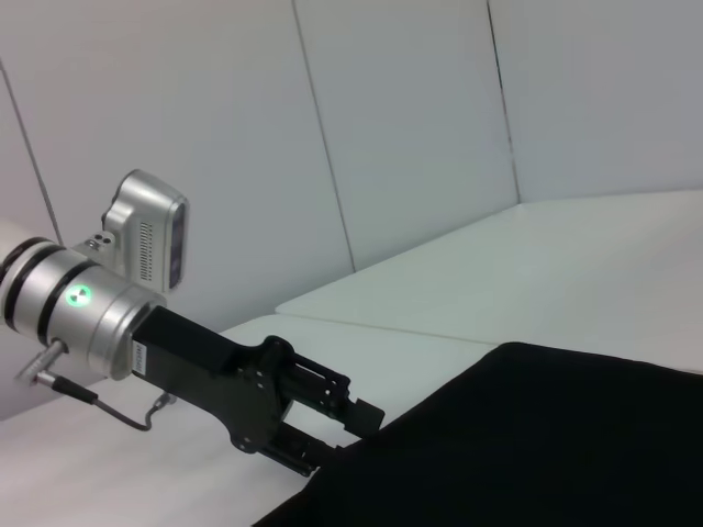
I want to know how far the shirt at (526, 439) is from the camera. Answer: 39.9 centimeters
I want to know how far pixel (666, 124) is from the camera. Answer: 103.0 centimeters
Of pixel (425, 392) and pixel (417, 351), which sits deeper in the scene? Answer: pixel (417, 351)
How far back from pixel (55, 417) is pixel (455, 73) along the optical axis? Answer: 45.3 centimeters
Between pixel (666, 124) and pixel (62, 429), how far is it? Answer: 92.7 centimeters
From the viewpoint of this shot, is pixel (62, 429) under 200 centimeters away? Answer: yes
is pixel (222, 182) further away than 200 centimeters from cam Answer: no
